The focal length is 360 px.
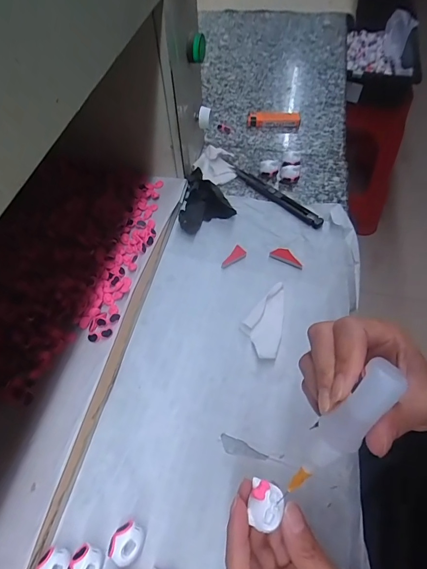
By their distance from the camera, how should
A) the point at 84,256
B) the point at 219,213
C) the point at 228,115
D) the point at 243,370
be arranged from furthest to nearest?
the point at 228,115 → the point at 219,213 → the point at 84,256 → the point at 243,370

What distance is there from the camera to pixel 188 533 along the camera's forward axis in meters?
0.272

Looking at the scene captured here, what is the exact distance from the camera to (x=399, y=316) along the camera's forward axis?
129.7 centimetres

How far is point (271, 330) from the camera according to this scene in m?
0.355

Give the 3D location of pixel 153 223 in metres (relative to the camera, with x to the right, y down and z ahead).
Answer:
(-0.069, -0.071, 0.419)

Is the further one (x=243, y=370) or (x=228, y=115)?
(x=228, y=115)

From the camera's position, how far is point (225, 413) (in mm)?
318

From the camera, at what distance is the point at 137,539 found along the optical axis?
259 mm

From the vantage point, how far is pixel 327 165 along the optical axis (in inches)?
19.94

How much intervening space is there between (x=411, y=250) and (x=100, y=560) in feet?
5.659

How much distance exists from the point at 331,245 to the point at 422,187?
4.068 feet

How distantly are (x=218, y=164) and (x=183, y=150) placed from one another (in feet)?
0.216

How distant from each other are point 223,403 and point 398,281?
1652 mm

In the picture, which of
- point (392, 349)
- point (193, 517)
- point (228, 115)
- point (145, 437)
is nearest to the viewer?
point (392, 349)

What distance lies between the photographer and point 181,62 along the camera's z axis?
394mm

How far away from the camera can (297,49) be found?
717 mm

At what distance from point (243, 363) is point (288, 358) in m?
0.043

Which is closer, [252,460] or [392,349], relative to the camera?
[392,349]

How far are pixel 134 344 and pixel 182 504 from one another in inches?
5.63

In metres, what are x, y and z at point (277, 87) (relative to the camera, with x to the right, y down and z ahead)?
(0.111, -0.345, 0.635)

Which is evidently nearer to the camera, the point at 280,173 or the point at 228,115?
the point at 280,173

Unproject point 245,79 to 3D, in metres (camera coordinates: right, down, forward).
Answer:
(0.058, -0.366, 0.649)

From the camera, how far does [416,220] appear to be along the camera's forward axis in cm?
153.1
